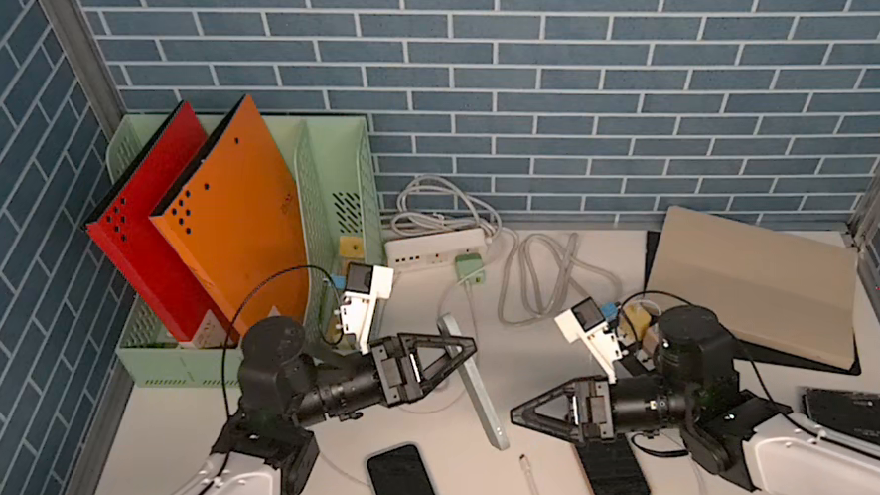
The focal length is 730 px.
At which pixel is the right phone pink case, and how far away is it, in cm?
(611, 465), 94.3 cm
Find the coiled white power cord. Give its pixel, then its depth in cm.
(535, 275), 117.8 cm
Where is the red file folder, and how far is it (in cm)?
(124, 222), 84.4 cm
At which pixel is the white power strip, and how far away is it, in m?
(440, 252), 1.159 m
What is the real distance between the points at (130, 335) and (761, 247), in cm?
99.2
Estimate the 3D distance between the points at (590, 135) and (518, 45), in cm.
19.6
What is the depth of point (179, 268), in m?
0.87
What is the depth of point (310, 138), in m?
1.01
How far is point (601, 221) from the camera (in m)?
1.28
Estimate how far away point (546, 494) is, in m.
0.93
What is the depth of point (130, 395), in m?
1.03
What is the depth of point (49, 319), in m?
0.95
